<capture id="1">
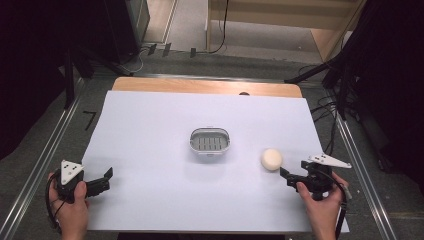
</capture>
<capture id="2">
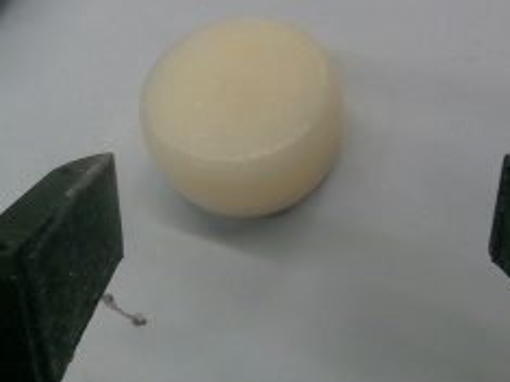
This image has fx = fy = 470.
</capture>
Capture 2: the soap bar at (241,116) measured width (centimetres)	6
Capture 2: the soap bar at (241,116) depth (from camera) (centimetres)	14
